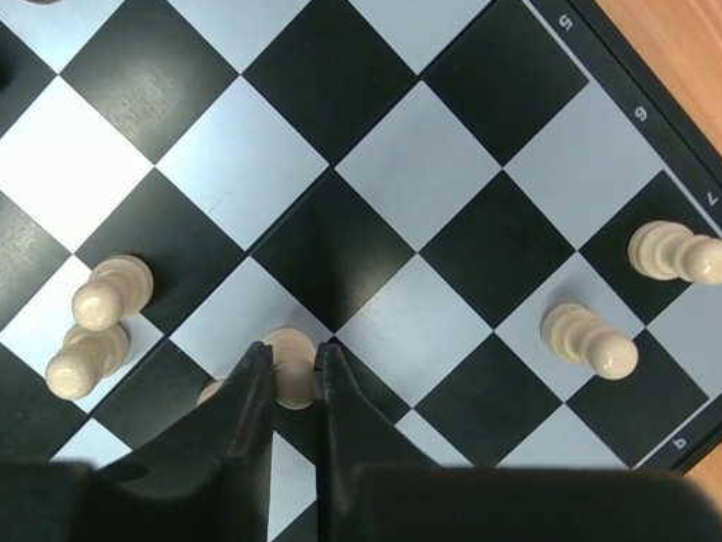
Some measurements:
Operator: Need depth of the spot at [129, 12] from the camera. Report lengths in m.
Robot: About 0.146 meters.
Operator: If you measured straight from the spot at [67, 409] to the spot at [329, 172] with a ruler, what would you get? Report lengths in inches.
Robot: About 3.8 inches.
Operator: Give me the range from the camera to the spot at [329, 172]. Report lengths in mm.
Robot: About 160 millimeters.
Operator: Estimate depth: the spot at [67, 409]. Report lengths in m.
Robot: About 0.164 meters.
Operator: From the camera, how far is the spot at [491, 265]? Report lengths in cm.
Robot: About 17.0 centimeters.
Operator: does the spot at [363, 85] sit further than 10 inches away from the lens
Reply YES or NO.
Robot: NO.
